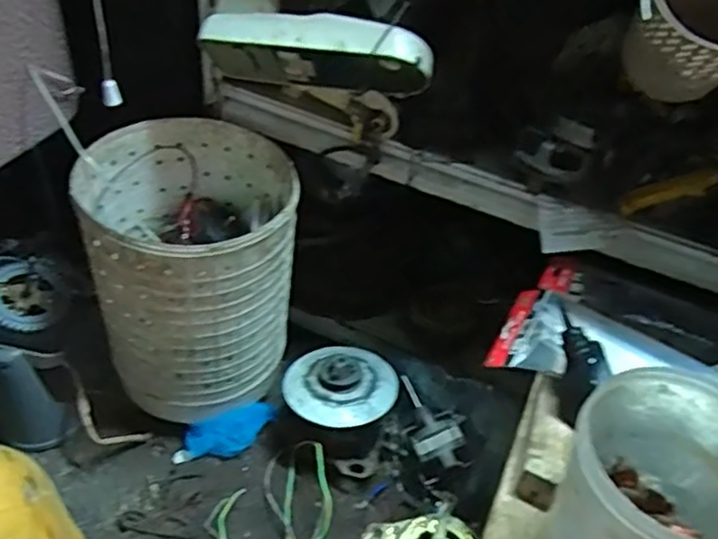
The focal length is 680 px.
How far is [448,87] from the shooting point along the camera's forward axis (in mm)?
820

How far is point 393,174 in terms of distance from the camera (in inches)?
33.37

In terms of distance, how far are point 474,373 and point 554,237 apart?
0.321m

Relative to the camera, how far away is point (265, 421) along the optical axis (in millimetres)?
981

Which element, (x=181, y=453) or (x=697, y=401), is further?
(x=181, y=453)

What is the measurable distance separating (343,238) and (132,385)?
0.359 metres

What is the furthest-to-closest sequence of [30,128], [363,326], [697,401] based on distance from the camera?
[363,326]
[30,128]
[697,401]

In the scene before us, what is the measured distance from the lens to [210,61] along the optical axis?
83.0 cm

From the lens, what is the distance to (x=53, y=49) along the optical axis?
2.764 ft

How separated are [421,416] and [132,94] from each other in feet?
1.970

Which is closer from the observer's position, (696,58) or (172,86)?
(696,58)

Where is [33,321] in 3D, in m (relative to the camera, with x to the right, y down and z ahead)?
(-0.412, 0.066, 0.857)

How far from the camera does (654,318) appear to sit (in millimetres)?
728

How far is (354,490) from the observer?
93.4 centimetres

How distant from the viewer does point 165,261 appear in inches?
28.56

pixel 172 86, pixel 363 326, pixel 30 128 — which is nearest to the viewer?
pixel 30 128

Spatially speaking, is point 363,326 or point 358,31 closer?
point 358,31

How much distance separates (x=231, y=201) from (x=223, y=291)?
8.87 inches

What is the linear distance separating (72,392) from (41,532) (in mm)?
531

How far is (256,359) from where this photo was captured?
2.988 feet

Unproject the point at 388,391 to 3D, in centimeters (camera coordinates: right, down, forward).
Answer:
(4.0, 16.6, 92.2)

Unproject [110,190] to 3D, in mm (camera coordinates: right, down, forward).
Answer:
(-320, -102, 870)

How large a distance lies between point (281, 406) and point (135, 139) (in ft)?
1.409
